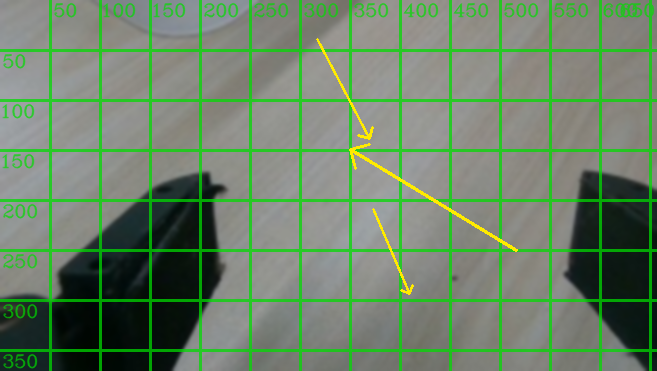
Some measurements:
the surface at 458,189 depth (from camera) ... 0.149 m
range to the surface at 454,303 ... 0.130 m
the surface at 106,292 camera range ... 0.061 m
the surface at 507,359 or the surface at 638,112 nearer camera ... The surface at 507,359
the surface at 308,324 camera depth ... 0.129 m
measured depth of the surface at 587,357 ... 0.121 m
